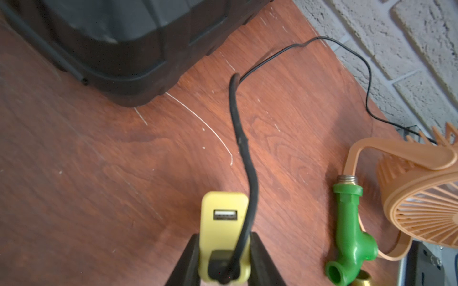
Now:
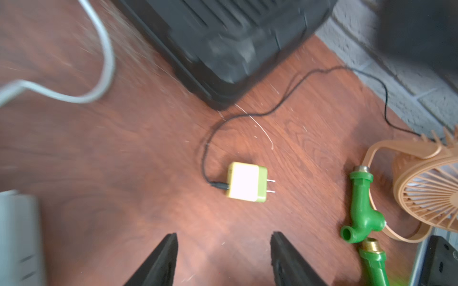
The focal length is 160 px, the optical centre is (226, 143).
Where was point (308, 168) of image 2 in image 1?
[283, 186]
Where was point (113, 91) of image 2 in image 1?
out of view
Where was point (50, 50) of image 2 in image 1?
out of view
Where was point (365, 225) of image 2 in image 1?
[355, 258]
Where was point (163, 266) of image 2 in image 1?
on the gripper
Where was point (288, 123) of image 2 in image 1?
[255, 121]
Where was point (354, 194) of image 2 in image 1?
[340, 213]
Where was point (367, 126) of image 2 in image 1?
[348, 118]
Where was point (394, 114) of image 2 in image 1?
[372, 102]
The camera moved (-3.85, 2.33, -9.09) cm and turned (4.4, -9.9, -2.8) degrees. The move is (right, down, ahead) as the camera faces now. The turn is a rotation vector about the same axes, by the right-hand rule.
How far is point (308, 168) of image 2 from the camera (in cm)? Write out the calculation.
Match in image 1: (283, 186)
Lens distortion: small
With the camera's turn undone = (283, 186) rotated by (-4.4, 9.9, 2.8) degrees = (316, 207)
Disparity in y = 207 - 168 = 39 px
Pixels from centre = 207 - 143 = 64 px
Depth = (focal length × move down - pixels from centre × move ahead) / disparity = (160 × 2.33 - 64 × (-9.09)) / 39 = (372.8 - (-581.76)) / 39 = 954.56 / 39 = 24.5 cm
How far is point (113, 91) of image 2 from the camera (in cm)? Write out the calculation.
Match in image 1: out of view, so can't triangulate
Depth ≈ 19.8 cm
